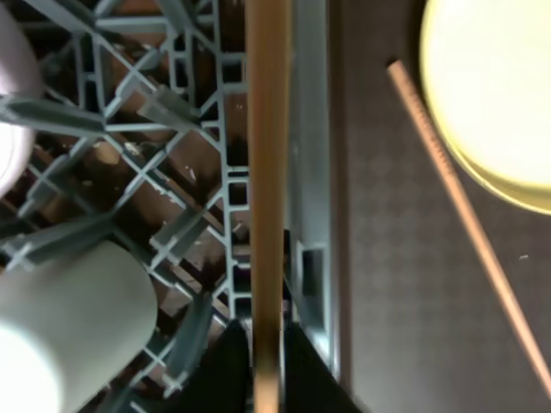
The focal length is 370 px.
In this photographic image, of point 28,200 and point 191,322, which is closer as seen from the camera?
point 191,322

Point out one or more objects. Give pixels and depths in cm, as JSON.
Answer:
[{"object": "small white cup", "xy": [22, 333], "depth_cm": 12.0}]

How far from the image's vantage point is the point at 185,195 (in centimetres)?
21.4

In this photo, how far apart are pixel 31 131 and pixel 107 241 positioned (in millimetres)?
67

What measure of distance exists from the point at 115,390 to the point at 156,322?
46mm

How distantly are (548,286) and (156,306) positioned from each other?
24.3 cm

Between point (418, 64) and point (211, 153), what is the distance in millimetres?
130

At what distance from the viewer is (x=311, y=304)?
14.3 centimetres

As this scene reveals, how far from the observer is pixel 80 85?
19.6 cm

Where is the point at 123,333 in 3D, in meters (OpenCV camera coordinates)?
(-0.068, 0.057, 0.165)

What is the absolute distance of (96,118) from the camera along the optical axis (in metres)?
0.192

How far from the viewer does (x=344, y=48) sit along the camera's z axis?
0.701 ft

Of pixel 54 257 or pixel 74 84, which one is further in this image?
pixel 74 84

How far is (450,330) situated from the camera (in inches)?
9.46

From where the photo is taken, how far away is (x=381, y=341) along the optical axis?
0.238 metres

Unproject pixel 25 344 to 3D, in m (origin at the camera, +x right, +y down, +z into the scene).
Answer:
(-0.082, 0.046, 0.119)

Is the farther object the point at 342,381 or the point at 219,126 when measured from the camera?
the point at 342,381

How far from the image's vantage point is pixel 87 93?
0.200m
